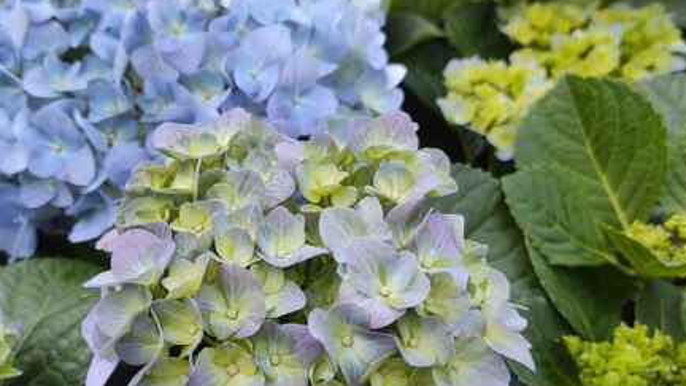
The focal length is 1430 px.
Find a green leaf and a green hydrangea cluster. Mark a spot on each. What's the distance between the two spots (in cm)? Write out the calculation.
Green leaf: pixel (40, 362), depth ≈ 55.8 cm
Green hydrangea cluster: pixel (554, 57), depth ≈ 66.3 cm
Difference in the image plane ≈ 25.9 cm
Depth difference = 66.3 − 55.8 = 10.5 cm
Straight-line distance = √(difference in the image plane² + depth difference²) = √(25.9² + 10.5²) = 27.9 cm
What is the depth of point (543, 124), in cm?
61.4
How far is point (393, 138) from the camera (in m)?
0.505
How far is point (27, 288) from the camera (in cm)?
59.1
